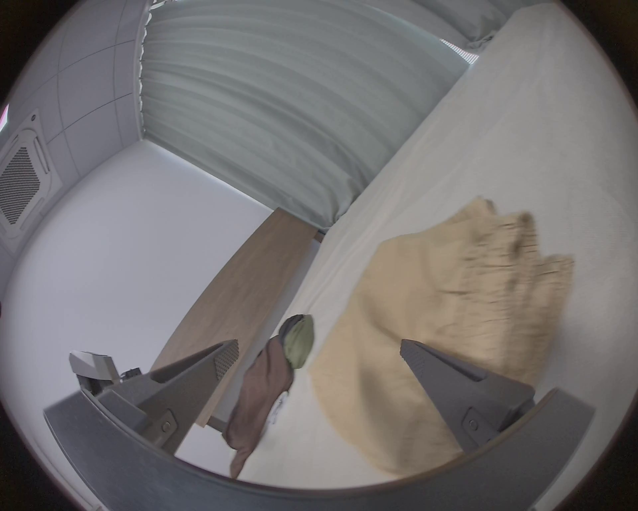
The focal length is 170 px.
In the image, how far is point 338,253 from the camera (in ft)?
2.21

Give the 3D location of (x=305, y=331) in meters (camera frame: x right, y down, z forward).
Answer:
(-0.033, 0.192, 0.422)

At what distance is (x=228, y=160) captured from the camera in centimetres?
119.4

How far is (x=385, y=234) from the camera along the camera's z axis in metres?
0.37

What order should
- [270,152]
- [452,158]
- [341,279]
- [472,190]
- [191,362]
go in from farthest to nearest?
[270,152] > [341,279] > [452,158] > [472,190] > [191,362]

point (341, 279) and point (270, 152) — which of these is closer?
point (341, 279)

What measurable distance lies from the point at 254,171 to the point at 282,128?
0.43m

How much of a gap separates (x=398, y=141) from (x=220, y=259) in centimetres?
129.7

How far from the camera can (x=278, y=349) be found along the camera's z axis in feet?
1.50

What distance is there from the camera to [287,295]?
1.08 m

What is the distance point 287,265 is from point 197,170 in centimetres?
130.2

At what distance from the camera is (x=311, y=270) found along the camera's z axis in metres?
1.00

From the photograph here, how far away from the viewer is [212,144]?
1.12 meters

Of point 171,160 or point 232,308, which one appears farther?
point 171,160

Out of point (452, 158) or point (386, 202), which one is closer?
point (452, 158)

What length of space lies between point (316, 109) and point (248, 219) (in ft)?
3.03

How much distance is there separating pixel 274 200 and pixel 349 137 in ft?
2.47

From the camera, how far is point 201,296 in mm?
858

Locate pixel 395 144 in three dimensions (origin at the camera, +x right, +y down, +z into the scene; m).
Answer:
(0.418, -0.606, 0.791)

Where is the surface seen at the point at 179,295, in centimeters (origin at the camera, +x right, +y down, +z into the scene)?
(-82.9, 23.4, 84.2)

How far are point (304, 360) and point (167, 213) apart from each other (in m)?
1.44

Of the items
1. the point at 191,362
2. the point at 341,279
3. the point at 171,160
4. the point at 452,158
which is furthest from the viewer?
the point at 171,160

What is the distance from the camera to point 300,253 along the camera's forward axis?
4.089ft
